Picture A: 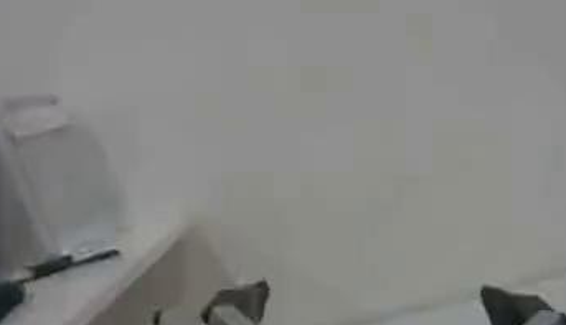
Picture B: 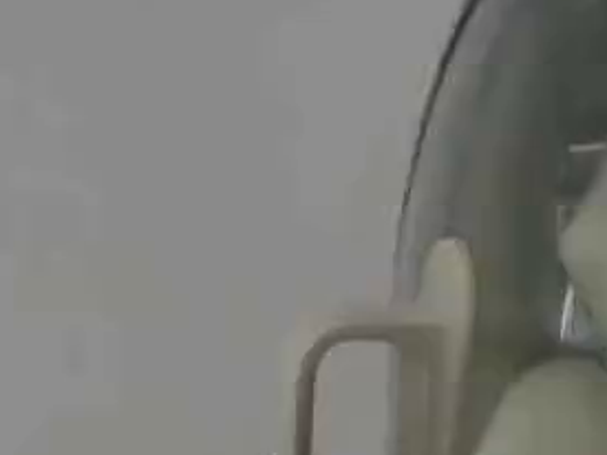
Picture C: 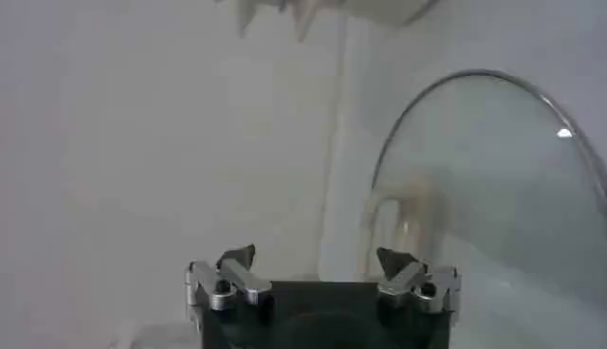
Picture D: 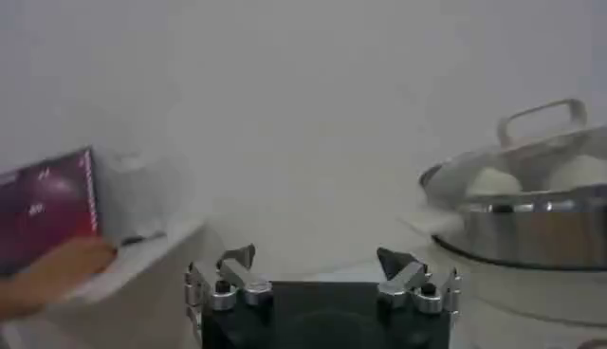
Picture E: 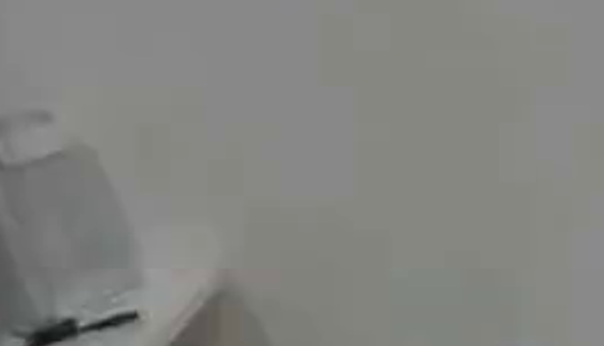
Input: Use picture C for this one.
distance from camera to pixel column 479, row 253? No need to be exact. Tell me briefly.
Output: About 24cm from the camera.
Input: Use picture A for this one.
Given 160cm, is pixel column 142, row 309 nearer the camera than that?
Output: yes
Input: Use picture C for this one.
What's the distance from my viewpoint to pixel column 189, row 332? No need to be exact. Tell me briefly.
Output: It's about 65cm away.
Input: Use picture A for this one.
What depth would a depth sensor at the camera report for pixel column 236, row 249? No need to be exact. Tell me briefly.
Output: Somewhere near 74cm.
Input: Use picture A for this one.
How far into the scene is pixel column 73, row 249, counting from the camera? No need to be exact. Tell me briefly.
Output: Depth: 73cm.
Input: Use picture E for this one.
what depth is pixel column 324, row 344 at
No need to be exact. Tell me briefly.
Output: 74cm or so.
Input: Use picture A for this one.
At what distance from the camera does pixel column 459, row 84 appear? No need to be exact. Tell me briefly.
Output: Maybe 63cm.
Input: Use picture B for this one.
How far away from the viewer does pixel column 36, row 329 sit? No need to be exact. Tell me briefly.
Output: Its depth is about 47cm.
